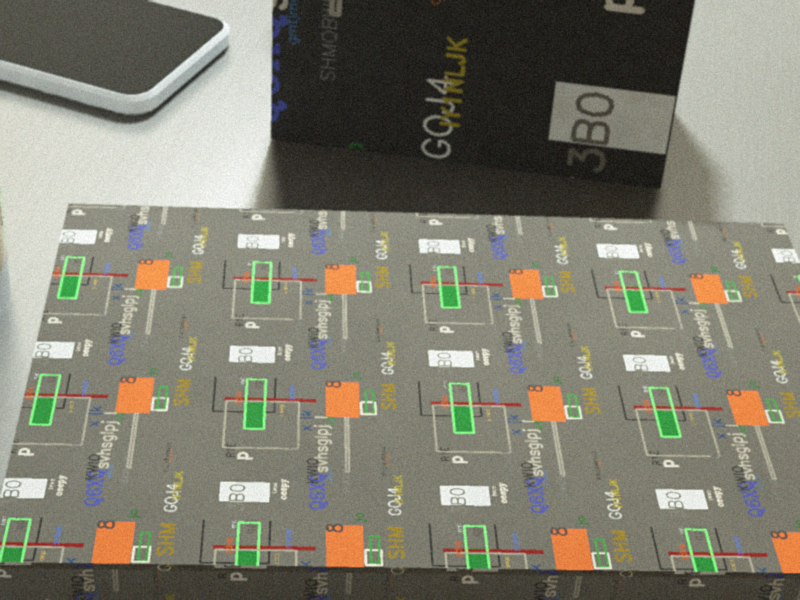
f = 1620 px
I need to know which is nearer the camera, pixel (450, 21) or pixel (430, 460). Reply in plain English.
Pretty sure it's pixel (430, 460).
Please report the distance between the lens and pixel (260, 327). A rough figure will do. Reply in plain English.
Its depth is about 0.45 m.
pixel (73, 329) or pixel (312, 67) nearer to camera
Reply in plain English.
Pixel (73, 329) is closer.
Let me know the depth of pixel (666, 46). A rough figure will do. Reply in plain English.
The camera is 0.53 m from pixel (666, 46).
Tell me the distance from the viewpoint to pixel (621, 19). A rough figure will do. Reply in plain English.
The camera is 0.53 m from pixel (621, 19).
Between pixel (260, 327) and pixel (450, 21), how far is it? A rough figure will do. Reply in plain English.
About 0.14 m apart.
